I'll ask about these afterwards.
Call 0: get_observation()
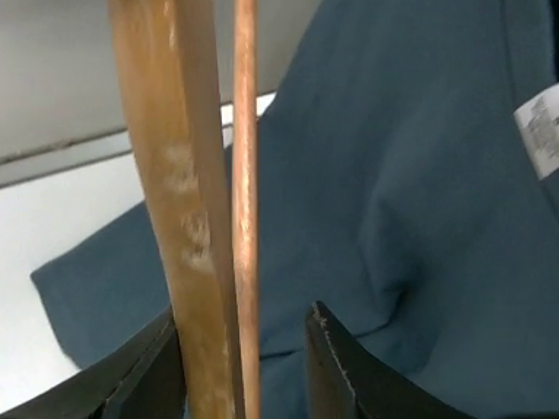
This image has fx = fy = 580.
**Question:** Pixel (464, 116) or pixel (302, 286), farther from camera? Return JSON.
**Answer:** {"result": "pixel (302, 286)"}

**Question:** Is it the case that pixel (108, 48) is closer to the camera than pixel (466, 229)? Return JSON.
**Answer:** {"result": false}

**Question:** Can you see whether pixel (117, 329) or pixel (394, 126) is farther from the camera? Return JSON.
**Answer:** {"result": "pixel (117, 329)"}

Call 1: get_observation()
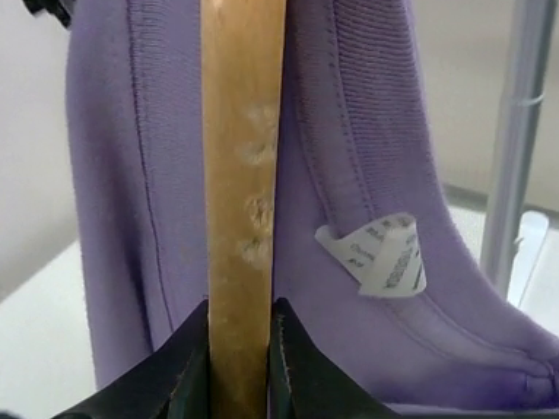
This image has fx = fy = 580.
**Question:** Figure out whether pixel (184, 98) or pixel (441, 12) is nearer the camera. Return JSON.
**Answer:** {"result": "pixel (184, 98)"}

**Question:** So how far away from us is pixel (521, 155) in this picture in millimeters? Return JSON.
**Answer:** {"result_mm": 365}

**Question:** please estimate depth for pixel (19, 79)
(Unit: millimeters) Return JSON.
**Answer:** {"result_mm": 673}

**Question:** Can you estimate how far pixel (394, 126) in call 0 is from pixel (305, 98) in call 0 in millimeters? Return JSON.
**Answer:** {"result_mm": 129}

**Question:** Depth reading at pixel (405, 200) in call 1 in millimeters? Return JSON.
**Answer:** {"result_mm": 151}

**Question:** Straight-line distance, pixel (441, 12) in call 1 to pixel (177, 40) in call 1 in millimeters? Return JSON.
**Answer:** {"result_mm": 545}

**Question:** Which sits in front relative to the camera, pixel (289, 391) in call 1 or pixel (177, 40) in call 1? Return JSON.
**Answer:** {"result": "pixel (289, 391) in call 1"}

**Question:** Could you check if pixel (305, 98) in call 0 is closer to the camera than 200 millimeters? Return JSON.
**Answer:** {"result": false}

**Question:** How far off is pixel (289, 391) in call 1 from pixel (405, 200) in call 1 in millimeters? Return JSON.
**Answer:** {"result_mm": 77}

